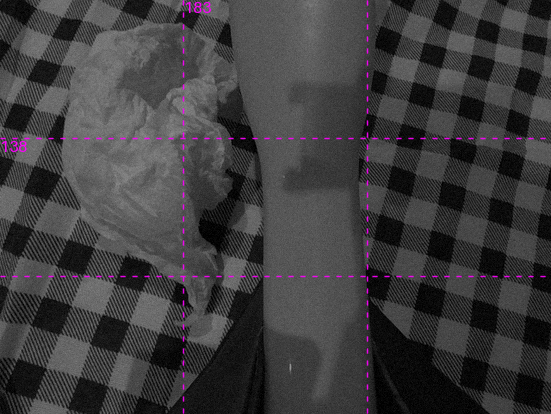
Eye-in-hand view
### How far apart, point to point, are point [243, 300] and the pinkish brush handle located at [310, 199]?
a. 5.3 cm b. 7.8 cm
a

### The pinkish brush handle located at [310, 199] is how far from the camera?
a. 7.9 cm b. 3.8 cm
a

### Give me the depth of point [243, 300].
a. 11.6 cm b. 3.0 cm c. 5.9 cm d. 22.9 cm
a

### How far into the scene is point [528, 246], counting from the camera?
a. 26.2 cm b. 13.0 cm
b

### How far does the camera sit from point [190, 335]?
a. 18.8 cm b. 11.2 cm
b

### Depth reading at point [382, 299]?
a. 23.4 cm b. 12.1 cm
b

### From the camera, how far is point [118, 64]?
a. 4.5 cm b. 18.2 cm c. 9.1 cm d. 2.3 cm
c

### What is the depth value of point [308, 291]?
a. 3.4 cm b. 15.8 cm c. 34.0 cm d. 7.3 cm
d

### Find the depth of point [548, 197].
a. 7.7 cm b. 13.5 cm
b

